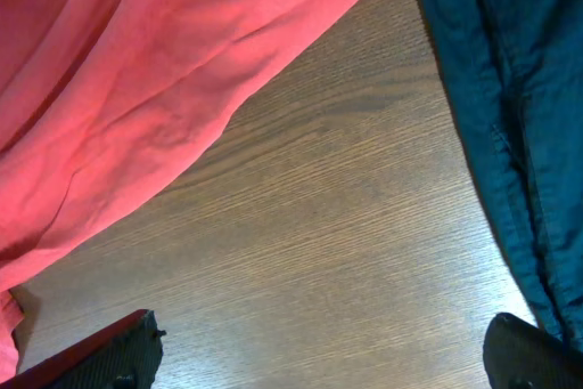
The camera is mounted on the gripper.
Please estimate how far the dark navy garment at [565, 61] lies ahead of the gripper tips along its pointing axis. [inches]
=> Around 6.6 in
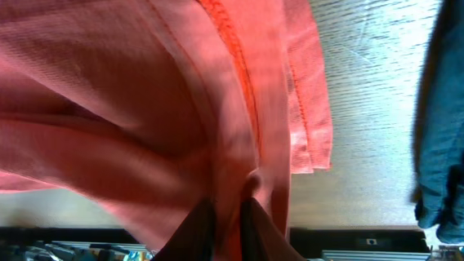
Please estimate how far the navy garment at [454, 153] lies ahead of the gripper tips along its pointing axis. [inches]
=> Around 1.7 in
